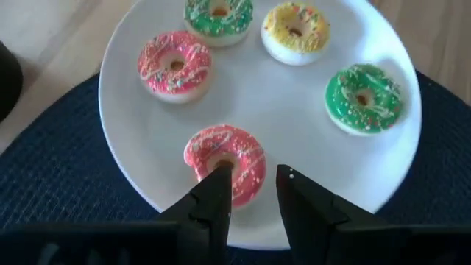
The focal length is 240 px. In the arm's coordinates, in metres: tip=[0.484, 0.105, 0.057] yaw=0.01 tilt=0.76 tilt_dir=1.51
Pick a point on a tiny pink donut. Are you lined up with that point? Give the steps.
Tiny pink donut: pixel (235, 150)
Going straight down, the gripper lands at: (254, 184)
Error right in the picture ≈ -0.010 m
Error up in the picture ≈ 0.018 m
Picture right, in the arm's axes = (cos(yaw), sin(yaw)) = (cos(0.01), sin(0.01)) = (1.000, 0.010)
Picture up, in the arm's axes = (-sin(yaw), cos(yaw)) = (-0.010, 1.000)
Move = error right × picture right + error up × picture up = -0.010 × (1.000, 0.010) + 0.018 × (-0.010, 1.000) = (-0.010, 0.018) m
Target = tip + move = (0.484, 0.105) + (-0.010, 0.018) = (0.474, 0.123) m
Distance to move = √((-0.010)² + 0.018²) = 0.021 m
Lined up (within 0.02 m)? 0.021 ≥ 0.02, so no
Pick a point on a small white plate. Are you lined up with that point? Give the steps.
Small white plate: pixel (132, 140)
Going straight down, the gripper lands at: (254, 184)
Error right in the picture ≈ -0.069 m
Error up in the picture ≈ 0.026 m
Picture right, in the arm's axes = (cos(yaw), sin(yaw)) = (cos(0.01), sin(0.01)) = (1.000, 0.010)
Picture up, in the arm's axes = (-sin(yaw), cos(yaw)) = (-0.010, 1.000)
Move = error right × picture right + error up × picture up = -0.069 × (1.000, 0.010) + 0.026 × (-0.010, 1.000) = (-0.069, 0.025) m
Target = tip + move = (0.484, 0.105) + (-0.069, 0.025) = (0.415, 0.130) m
Distance to move = √((-0.069)² + 0.025²) = 0.073 m
Lined up (within 0.02 m)? 0.073 ≥ 0.02, so no
